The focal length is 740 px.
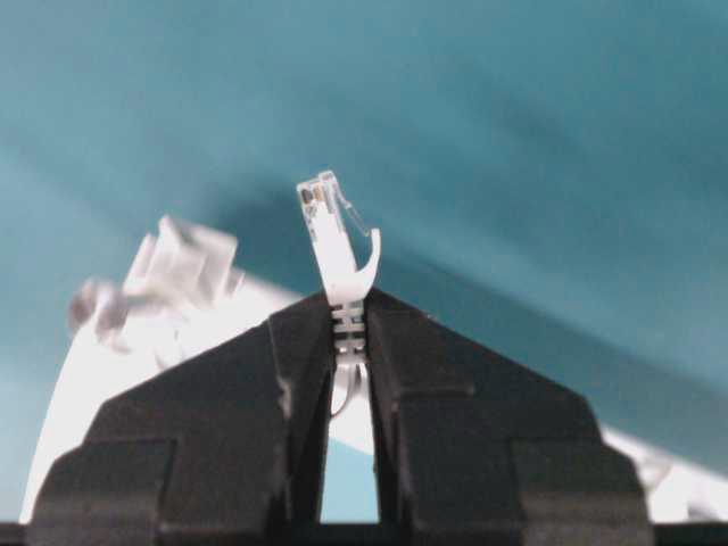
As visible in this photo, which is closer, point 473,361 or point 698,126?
point 473,361

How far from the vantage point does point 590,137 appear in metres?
0.22

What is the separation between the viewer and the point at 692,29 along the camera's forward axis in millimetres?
224

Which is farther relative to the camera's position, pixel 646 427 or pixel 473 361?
pixel 646 427

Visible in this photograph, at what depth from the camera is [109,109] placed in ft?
0.72

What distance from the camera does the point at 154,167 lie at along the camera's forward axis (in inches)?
8.68

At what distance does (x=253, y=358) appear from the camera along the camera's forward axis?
97 mm

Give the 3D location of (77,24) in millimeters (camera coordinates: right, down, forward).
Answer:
(-84, -77, 220)

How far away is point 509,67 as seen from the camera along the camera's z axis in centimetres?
22.1

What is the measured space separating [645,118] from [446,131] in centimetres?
6.1

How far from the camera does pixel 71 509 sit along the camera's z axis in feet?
0.22

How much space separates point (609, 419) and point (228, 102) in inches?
5.89

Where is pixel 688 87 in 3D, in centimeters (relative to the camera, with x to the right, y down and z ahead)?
(10.0, -6.0, 22.4)

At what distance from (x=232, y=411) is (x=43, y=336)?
6.44 inches

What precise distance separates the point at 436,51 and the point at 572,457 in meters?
0.17

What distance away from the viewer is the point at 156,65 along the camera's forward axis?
220mm

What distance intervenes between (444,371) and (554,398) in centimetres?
1.4

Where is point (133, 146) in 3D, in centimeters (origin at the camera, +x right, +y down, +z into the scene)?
(-6.7, -4.1, 22.0)

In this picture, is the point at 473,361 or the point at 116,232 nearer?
the point at 473,361

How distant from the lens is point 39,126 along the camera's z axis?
0.726ft
